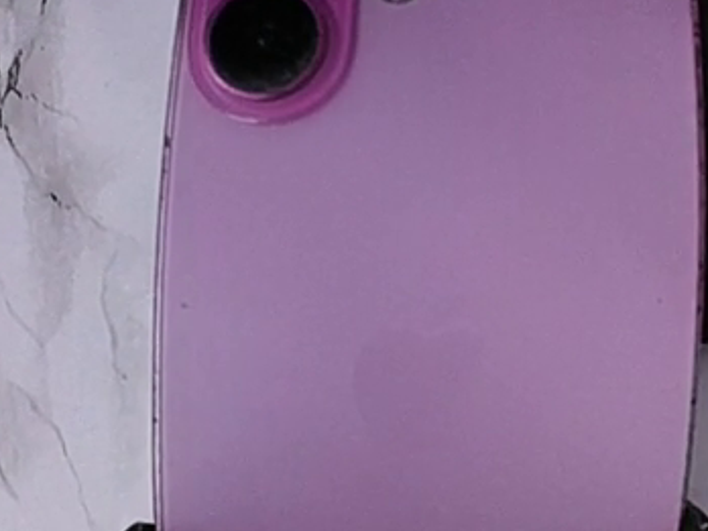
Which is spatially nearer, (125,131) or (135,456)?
(135,456)

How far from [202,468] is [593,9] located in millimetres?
75

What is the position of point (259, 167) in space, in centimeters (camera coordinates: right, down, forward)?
(-1.1, -1.2, 8.3)

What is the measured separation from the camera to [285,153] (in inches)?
3.25

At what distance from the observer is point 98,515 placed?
0.435 ft

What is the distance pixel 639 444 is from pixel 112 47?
0.507 feet

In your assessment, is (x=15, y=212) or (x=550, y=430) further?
(x=15, y=212)

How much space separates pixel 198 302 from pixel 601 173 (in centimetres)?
5.1

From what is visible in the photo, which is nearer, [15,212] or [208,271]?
[208,271]

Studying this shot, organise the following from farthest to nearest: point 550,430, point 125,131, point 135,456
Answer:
point 125,131, point 135,456, point 550,430

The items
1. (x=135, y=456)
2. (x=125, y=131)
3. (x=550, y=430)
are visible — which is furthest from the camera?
(x=125, y=131)

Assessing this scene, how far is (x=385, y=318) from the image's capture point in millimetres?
81

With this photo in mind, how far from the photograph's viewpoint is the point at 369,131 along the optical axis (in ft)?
0.270

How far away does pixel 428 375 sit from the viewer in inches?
3.18

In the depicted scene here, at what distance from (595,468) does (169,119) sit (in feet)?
0.220

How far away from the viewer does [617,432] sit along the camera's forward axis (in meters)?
0.079

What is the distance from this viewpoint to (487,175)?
8.1 centimetres

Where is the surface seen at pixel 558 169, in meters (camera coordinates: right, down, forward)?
(0.024, -0.011, 0.081)

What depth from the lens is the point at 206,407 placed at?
82 millimetres

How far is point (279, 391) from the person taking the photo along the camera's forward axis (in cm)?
8.2

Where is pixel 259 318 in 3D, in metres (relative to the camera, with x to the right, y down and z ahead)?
(-0.011, 0.006, 0.082)

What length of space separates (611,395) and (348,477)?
0.033 metres

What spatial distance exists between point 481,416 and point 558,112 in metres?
0.037
